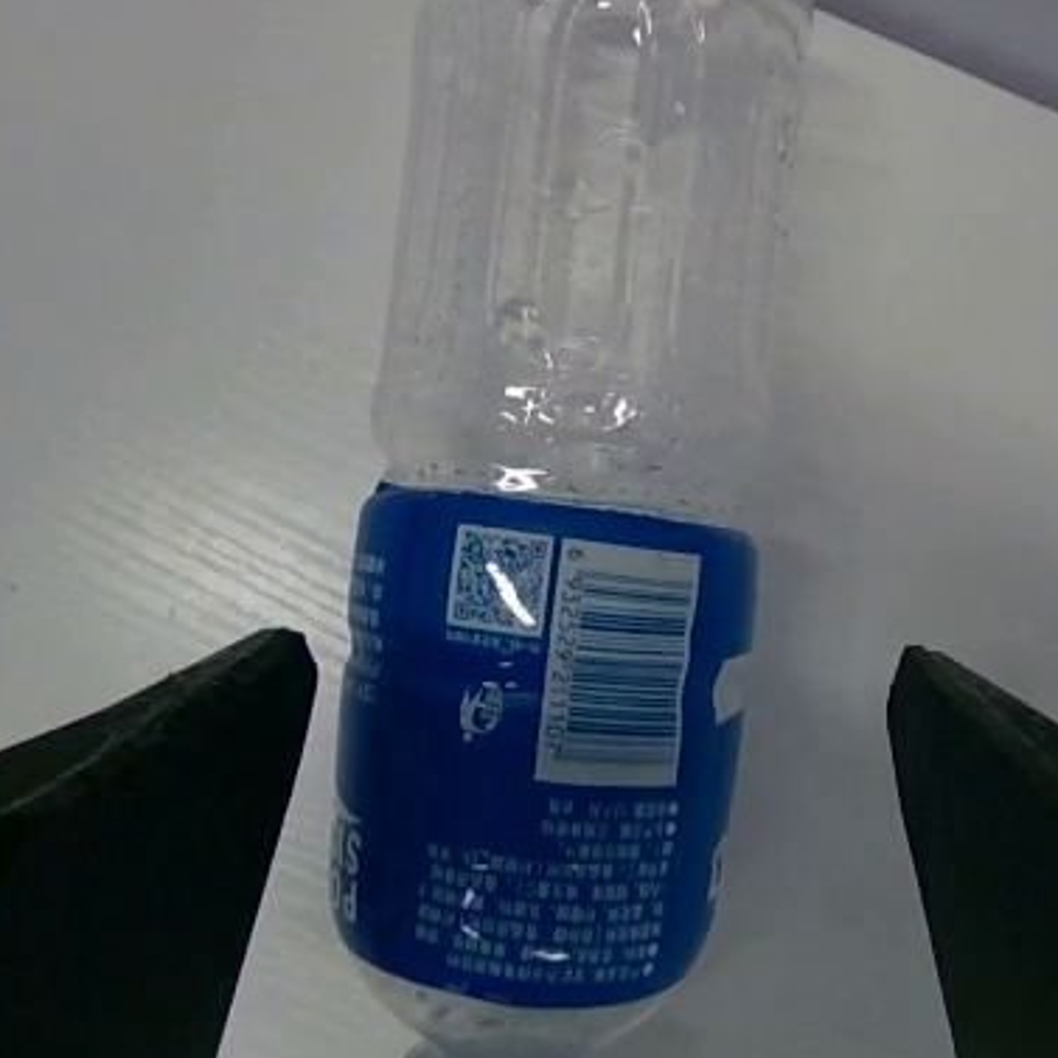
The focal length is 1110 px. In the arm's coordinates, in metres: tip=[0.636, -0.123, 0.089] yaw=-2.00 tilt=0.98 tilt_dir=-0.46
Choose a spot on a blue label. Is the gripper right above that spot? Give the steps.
Blue label: at (543, 697)
Where the gripper would land: (595, 661)
Offset right in the image ~ -0.007 m
Offset up in the image ~ -0.004 m
Image right, in the arm's axes = (cos(yaw), sin(yaw)) = (cos(-2.00), sin(-2.00)) = (-0.416, -0.909)
Image up, in the arm's axes = (-sin(yaw), cos(yaw)) = (0.909, -0.416)
Move = offset right * image right + offset up * image up = -0.007 * (-0.416, -0.909) + (-0.004) * (0.909, -0.416) = (-0.001, 0.008) m
Target = tip + move = (0.636, -0.123) + (-0.001, 0.008) = (0.635, -0.115) m
Length of the move = sqrt((-0.001)**2 + 0.008**2) = 0.008 m
Lined up (within 0.02 m)? 0.008 < 0.02, so yes
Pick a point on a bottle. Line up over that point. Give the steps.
Bottle: at (557, 562)
Where the gripper would land: (595, 661)
Offset right in the image ~ -0.006 m
Offset up in the image ~ 0.013 m
Image right, in the arm's axes = (cos(yaw), sin(yaw)) = (cos(-2.00), sin(-2.00)) = (-0.416, -0.909)
Image up, in the arm's axes = (-sin(yaw), cos(yaw)) = (0.909, -0.416)
Move = offset right * image right + offset up * image up = -0.006 * (-0.416, -0.909) + 0.013 * (0.909, -0.416) = (0.014, 0.000) m
Target = tip + move = (0.636, -0.123) + (0.014, 0.000) = (0.650, -0.123) m
Length of the move = sqrt(0.014**2 + 0.000**2) = 0.014 m
Lined up to begin with (within 0.02 m)? 0.014 < 0.02, so yes
